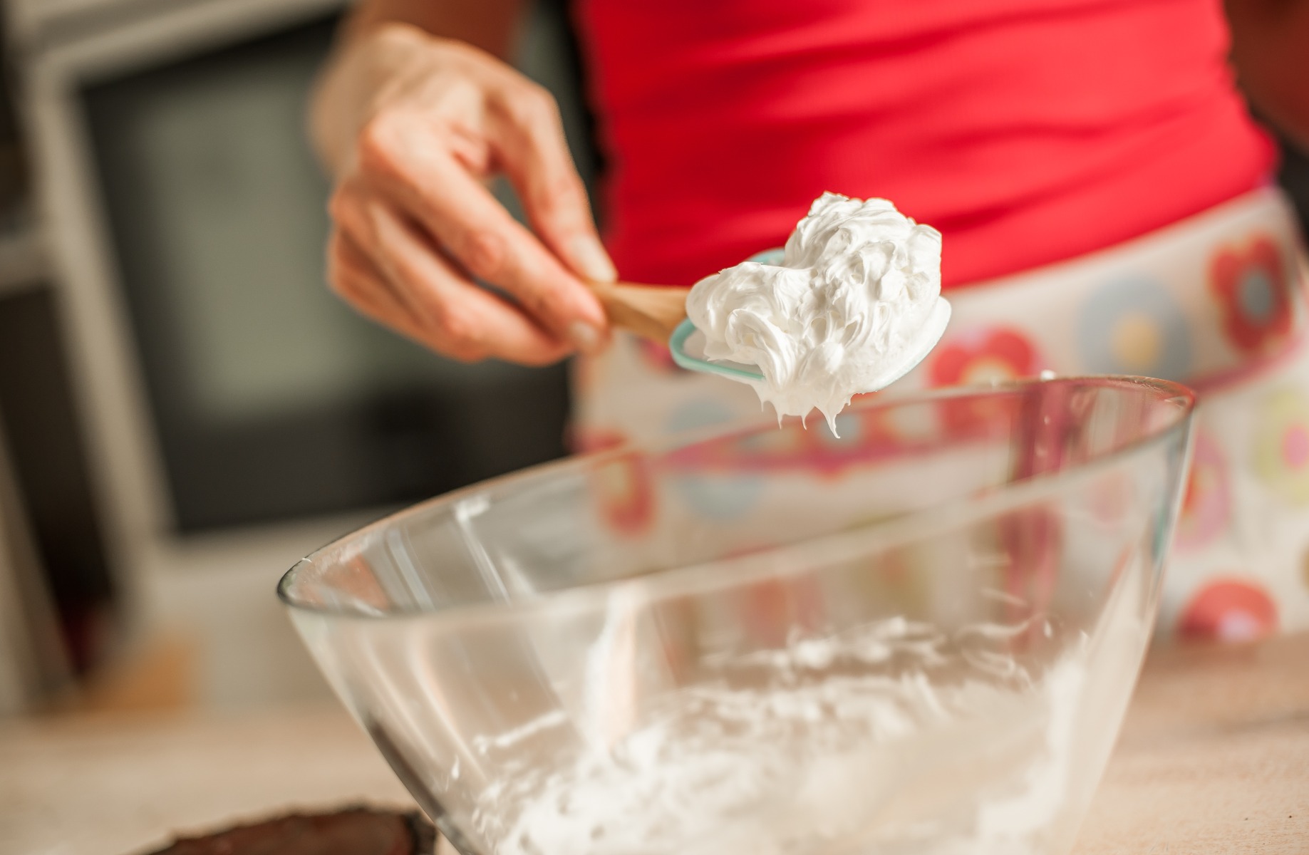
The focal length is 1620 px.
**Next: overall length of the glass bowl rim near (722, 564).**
214mm

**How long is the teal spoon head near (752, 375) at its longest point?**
82mm

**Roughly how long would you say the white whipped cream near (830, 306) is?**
72mm

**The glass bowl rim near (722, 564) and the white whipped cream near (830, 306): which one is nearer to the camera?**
the glass bowl rim

